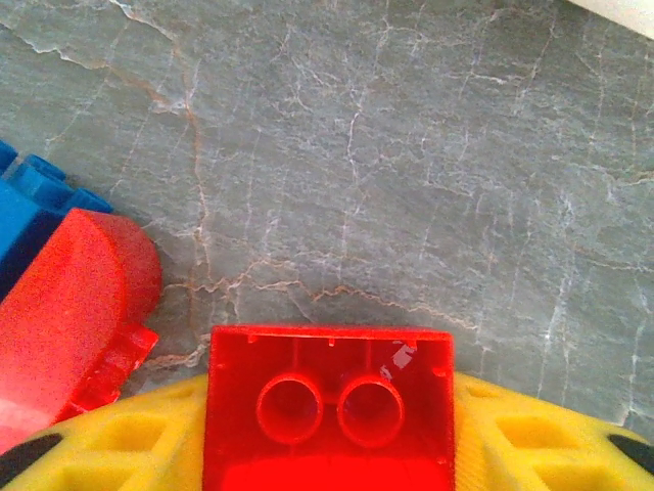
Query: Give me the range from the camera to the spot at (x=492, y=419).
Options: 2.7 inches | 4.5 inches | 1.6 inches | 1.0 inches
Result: 2.7 inches
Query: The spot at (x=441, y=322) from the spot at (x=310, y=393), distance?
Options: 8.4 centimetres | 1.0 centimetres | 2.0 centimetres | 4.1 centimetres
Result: 4.1 centimetres
